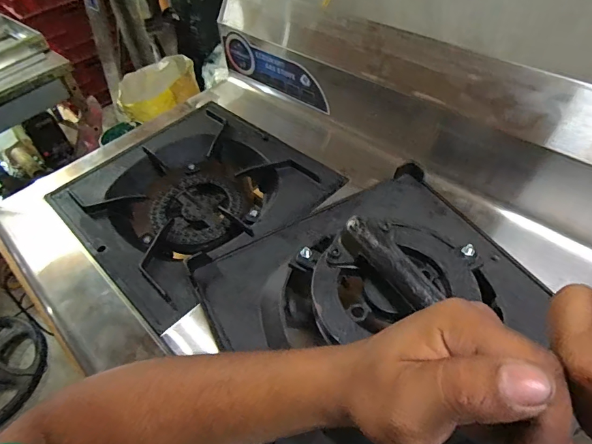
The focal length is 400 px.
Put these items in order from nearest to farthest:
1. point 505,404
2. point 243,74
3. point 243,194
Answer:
point 505,404 < point 243,194 < point 243,74

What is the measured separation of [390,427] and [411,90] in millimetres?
389

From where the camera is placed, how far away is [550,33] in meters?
0.952

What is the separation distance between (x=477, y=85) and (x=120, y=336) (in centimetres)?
45.1

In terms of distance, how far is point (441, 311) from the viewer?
0.191 metres

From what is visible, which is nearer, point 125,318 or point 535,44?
point 125,318

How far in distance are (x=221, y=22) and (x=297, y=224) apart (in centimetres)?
39.6

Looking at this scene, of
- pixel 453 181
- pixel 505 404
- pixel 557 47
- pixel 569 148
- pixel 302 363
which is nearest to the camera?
pixel 505 404

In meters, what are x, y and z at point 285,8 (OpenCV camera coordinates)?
(-0.015, -0.306, 0.570)

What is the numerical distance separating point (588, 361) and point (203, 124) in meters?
0.568

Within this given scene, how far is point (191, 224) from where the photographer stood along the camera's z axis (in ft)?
1.816

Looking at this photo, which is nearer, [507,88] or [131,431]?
[131,431]

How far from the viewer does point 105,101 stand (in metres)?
2.392

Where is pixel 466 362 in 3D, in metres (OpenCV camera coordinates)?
(0.066, 0.054, 0.158)

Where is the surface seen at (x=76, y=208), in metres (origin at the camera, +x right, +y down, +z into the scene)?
(-0.299, -0.018, 0.529)

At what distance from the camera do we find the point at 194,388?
253mm

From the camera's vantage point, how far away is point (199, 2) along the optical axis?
1.590m

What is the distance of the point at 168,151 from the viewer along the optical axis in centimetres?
60.5

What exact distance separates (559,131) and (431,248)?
17.3 centimetres

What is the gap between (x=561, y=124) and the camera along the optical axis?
1.284ft

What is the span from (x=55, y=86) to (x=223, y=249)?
1545 millimetres

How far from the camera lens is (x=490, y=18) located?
1.028 metres
